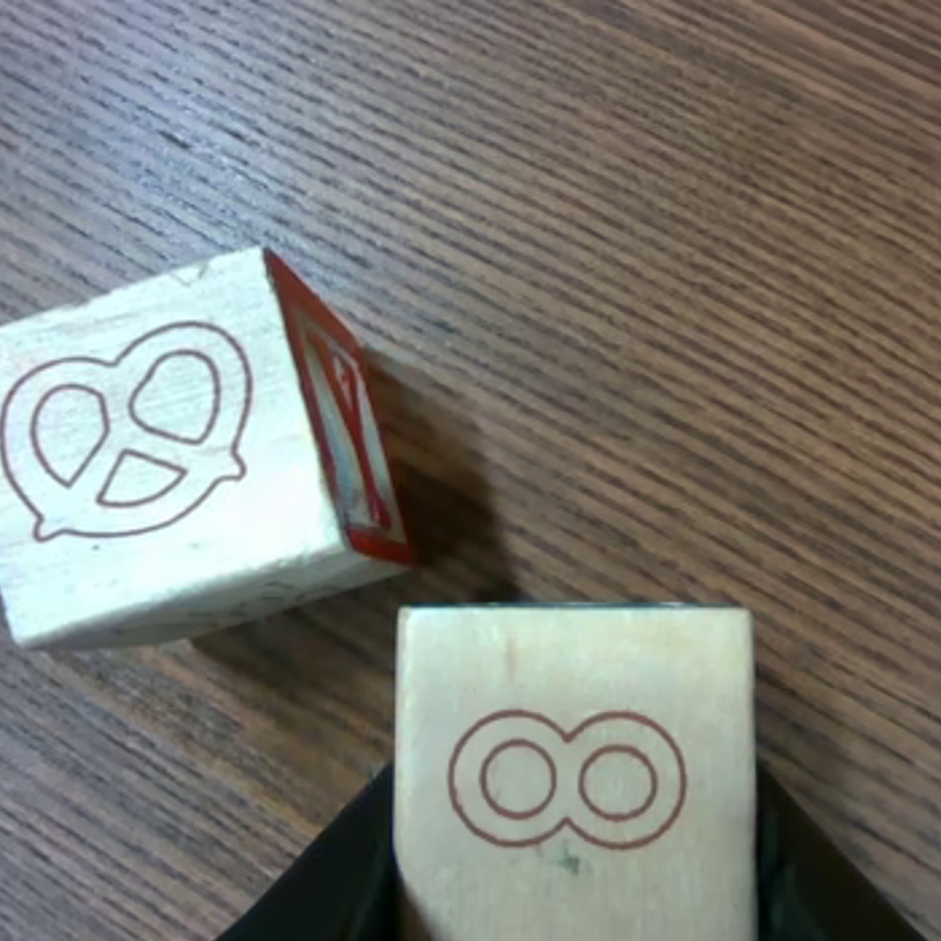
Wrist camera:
Supposing the image were spun a quarter turn four times, would the pretzel cube at (165, 485) lie to the right or left of the ringed cube at (571, 767)?
left
Suppose the gripper picks items starting from the bottom of the frame and working up. Which of the pretzel cube at (165, 485) or the ringed cube at (571, 767) does it pick first?
the ringed cube
Which object has less sideways clearance from the picture's right border, the pretzel cube at (165, 485) or the ringed cube at (571, 767)?
the ringed cube
Which of the pretzel cube at (165, 485) or the ringed cube at (571, 767) has the larger y coordinate if y increases downward in the image?
the ringed cube
